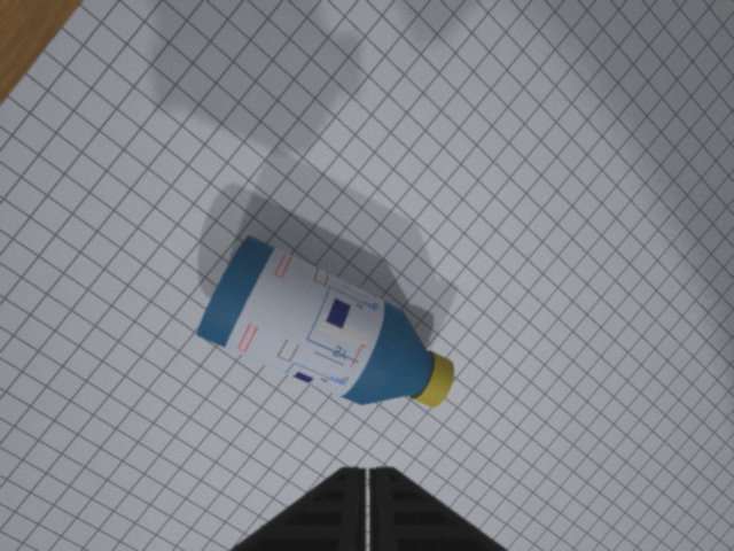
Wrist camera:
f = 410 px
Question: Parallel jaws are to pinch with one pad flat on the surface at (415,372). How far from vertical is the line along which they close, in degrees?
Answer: 34°

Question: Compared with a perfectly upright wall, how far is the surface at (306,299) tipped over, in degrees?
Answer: 56°

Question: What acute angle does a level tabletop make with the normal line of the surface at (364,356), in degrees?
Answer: 84°

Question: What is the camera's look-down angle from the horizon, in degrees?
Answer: 78°

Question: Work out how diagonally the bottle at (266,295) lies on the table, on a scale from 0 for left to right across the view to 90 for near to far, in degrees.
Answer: 27°

